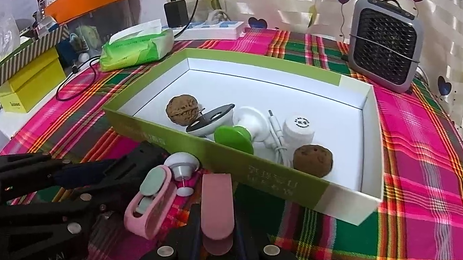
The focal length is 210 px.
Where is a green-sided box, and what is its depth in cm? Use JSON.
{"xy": [348, 198], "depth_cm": 10.3}
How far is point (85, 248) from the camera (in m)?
0.080
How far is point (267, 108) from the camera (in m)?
0.206
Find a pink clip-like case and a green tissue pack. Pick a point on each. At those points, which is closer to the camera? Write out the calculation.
Pink clip-like case: at (216, 211), depth ≈ 10.8 cm
Green tissue pack: at (136, 47), depth ≈ 32.0 cm
Depths: 10.8 < 32.0
Closer: pink clip-like case
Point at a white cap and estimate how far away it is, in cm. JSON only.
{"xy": [298, 129], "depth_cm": 15.6}
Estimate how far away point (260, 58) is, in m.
0.218
